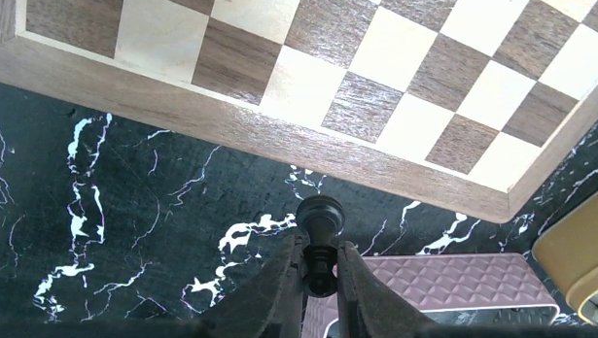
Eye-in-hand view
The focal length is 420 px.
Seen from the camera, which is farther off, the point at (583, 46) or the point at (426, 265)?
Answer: point at (426, 265)
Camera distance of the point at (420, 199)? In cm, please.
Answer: 23.7
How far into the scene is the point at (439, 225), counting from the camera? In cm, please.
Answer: 28.6
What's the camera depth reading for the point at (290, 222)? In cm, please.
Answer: 26.8
